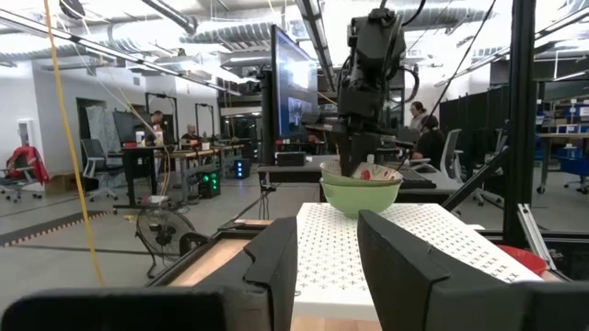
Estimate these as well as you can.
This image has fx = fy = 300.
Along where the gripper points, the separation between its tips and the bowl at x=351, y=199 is 26.0 cm.
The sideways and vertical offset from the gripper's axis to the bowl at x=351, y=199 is 6.1 cm to the right and 11.7 cm down.
